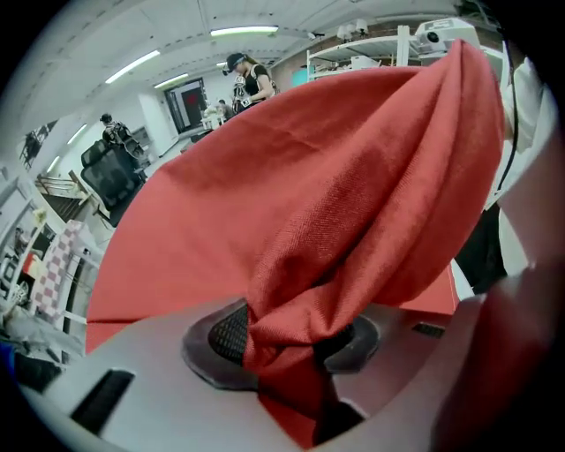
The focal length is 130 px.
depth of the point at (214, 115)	117.0 centimetres.
